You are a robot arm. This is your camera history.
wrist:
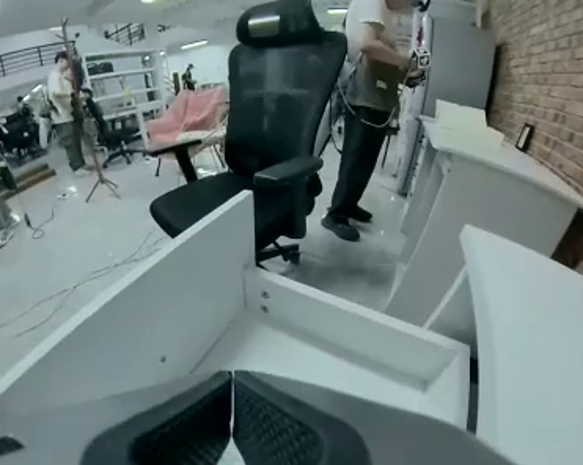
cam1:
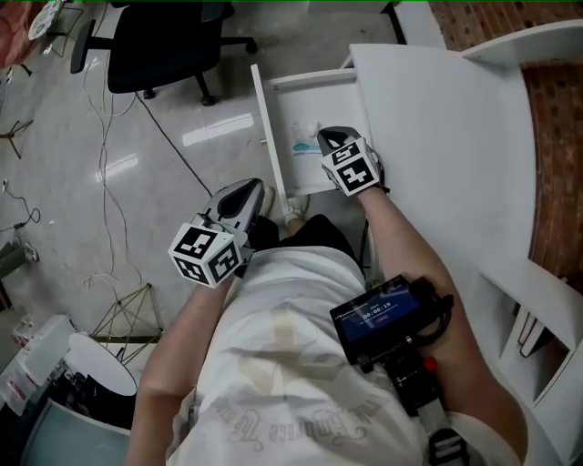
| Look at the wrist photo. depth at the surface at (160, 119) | 2.07 m. |
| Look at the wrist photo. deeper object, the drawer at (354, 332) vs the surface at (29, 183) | The surface at (29, 183). |
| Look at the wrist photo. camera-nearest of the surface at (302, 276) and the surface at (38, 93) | The surface at (302, 276). |
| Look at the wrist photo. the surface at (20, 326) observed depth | 0.66 m. |
